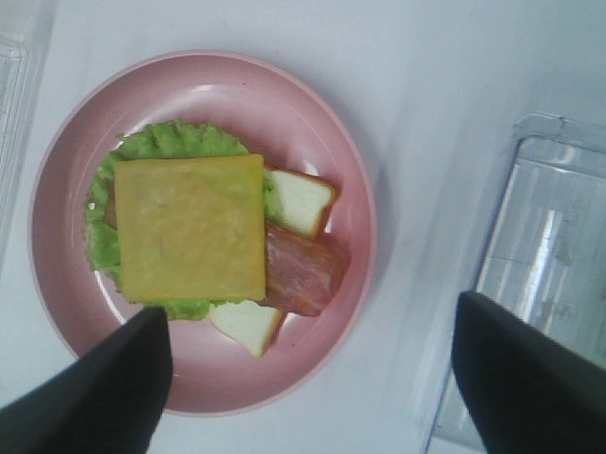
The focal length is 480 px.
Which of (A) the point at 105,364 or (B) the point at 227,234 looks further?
(B) the point at 227,234

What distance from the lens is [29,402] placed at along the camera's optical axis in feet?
0.257

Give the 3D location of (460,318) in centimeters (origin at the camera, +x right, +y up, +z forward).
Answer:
(3.7, -2.2, 11.5)

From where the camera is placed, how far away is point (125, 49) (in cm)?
30.3

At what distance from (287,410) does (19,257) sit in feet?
0.664

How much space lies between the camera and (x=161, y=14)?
29.9cm

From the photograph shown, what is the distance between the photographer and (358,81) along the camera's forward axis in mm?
285

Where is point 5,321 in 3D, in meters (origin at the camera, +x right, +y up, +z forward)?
(-0.200, -0.063, 0.327)

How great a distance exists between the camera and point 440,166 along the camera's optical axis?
0.282 metres

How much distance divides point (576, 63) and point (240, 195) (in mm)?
203

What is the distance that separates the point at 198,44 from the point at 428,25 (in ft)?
0.457

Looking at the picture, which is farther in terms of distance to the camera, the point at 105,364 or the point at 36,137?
the point at 36,137

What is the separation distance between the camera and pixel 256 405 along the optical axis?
275 millimetres

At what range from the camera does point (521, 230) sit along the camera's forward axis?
27.9 cm

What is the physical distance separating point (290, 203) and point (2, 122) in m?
0.205

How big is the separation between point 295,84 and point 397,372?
7.07 inches

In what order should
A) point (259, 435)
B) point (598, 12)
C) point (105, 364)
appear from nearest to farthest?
point (105, 364), point (598, 12), point (259, 435)

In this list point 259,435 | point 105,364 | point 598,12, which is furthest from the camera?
point 259,435

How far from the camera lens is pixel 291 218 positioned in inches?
10.66

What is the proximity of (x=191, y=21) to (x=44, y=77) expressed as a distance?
0.104m

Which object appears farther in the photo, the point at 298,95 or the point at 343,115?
the point at 343,115

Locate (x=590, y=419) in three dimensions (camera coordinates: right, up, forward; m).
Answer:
(0.040, -0.027, 0.069)

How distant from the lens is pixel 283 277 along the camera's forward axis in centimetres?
26.5
